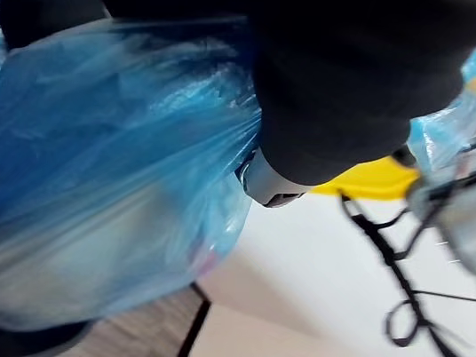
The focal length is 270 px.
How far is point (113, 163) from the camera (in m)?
0.095
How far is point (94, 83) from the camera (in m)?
0.089
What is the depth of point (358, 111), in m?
0.064
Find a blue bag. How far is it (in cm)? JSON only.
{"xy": [118, 126], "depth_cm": 9.2}
